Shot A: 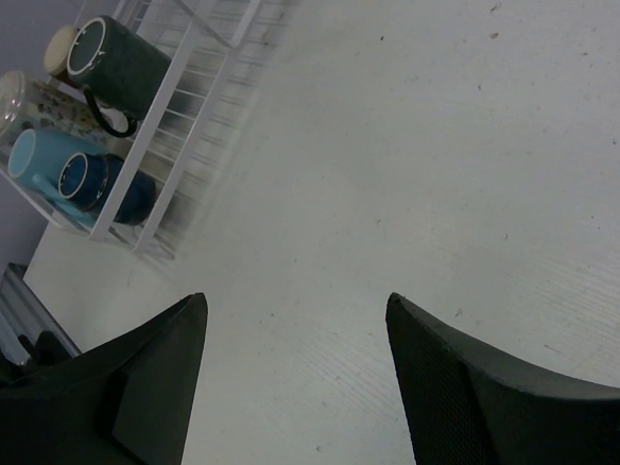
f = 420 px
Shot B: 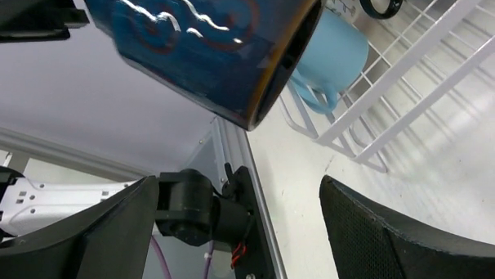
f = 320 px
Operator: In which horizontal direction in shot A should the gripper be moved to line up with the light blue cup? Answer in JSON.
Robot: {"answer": "left"}
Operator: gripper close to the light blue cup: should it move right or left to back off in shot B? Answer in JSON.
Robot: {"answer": "left"}
